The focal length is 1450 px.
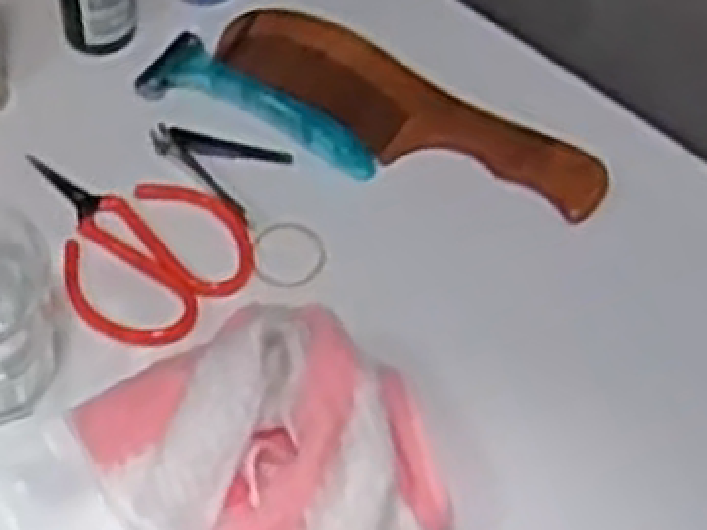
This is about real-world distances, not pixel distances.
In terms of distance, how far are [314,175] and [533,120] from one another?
101 millimetres

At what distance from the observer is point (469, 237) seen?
623mm

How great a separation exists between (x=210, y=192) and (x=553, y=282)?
146mm

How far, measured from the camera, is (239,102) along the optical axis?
0.642m

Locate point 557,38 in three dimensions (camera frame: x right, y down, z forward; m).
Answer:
(0.098, -0.111, 0.728)

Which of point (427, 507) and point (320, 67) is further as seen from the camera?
point (320, 67)

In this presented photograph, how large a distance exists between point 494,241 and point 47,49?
22.7 centimetres

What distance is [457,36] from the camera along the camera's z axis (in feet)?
2.246

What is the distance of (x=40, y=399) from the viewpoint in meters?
0.565

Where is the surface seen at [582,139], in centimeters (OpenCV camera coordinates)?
(9.7, -5.4, 64.1)

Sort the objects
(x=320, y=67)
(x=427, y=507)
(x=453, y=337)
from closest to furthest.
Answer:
(x=427, y=507), (x=453, y=337), (x=320, y=67)

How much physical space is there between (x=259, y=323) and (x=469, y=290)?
0.115 metres

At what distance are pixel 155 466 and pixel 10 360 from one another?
2.90 inches

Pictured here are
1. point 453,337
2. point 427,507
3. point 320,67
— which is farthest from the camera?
point 320,67

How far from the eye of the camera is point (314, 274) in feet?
1.994

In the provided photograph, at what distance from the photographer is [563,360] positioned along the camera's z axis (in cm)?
60.2

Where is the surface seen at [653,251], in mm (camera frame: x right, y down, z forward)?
(120, -6, 616)

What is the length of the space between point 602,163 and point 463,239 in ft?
0.219

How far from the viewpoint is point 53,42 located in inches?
26.51

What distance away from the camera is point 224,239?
60.7 cm

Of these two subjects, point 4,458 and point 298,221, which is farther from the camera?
point 298,221

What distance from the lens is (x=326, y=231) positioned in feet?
2.027

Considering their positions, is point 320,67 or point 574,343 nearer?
point 574,343
